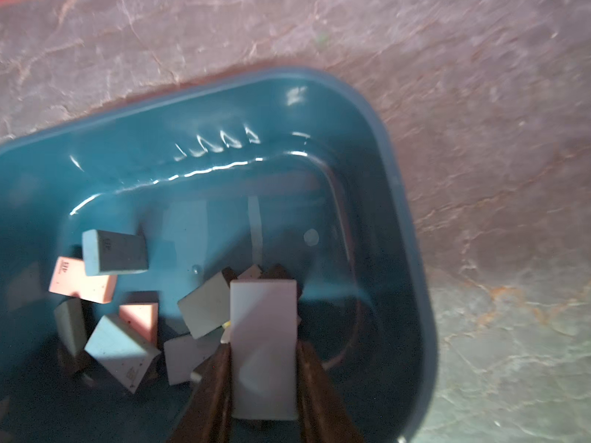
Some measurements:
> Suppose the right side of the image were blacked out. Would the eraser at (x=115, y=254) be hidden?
no
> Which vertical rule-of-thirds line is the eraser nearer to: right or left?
left
